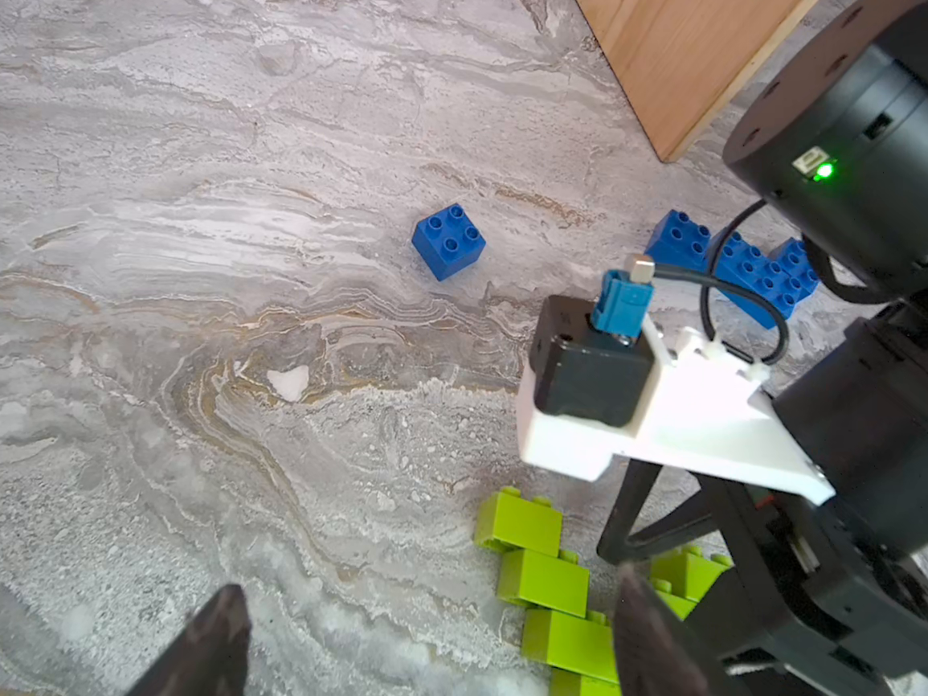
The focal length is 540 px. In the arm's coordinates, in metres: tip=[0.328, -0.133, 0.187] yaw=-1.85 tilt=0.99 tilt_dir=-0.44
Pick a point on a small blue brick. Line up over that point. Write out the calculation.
Small blue brick: pixel (448, 241)
Spot straight below the gripper: (344, 611)
Error right in the picture ≈ 0.045 m
Error up in the picture ≈ 0.180 m
Picture right, in the arm's axes = (cos(yaw), sin(yaw)) = (cos(-1.85), sin(-1.85)) = (-0.276, -0.961)
Picture up, in the arm's axes = (-sin(yaw), cos(yaw)) = (0.961, -0.276)
Move = error right · picture right + error up · picture up = 0.045 · (-0.276, -0.961) + 0.180 · (0.961, -0.276) = (0.161, -0.093) m
New position = tip + move = (0.328, -0.133) + (0.161, -0.093) = (0.489, -0.226) m
Distance to move = √(0.161² + (-0.093)²) = 0.186 m
Lined up before the move (within 0.02 m)? 0.186 ≥ 0.02, so no
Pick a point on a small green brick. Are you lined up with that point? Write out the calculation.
Small green brick: pixel (539, 579)
Spot straight below the gripper: (344, 611)
Error right in the picture ≈ 0.083 m
Error up in the picture ≈ 0.012 m
Picture right, in the arm's axes = (cos(yaw), sin(yaw)) = (cos(-1.85), sin(-1.85)) = (-0.276, -0.961)
Picture up, in the arm's axes = (-sin(yaw), cos(yaw)) = (0.961, -0.276)
Move = error right · picture right + error up · picture up = 0.083 · (-0.276, -0.961) + 0.012 · (0.961, -0.276) = (-0.011, -0.083) m
New position = tip + move = (0.328, -0.133) + (-0.011, -0.083) = (0.317, -0.216) m
Distance to move = √((-0.011)² + (-0.083)²) = 0.084 m
Lined up (within 0.02 m)? 0.084 ≥ 0.02, so no
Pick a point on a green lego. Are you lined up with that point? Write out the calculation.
Green lego: pixel (517, 522)
Spot straight below the gripper: (344, 611)
Error right in the picture ≈ 0.075 m
Error up in the picture ≈ 0.034 m
Picture right, in the arm's axes = (cos(yaw), sin(yaw)) = (cos(-1.85), sin(-1.85)) = (-0.276, -0.961)
Picture up, in the arm's axes = (-sin(yaw), cos(yaw)) = (0.961, -0.276)
Move = error right · picture right + error up · picture up = 0.075 · (-0.276, -0.961) + 0.034 · (0.961, -0.276) = (0.012, -0.081) m
New position = tip + move = (0.328, -0.133) + (0.012, -0.081) = (0.340, -0.214) m
Distance to move = √(0.012² + (-0.081)²) = 0.082 m
Lined up (within 0.02 m)? 0.082 ≥ 0.02, so no
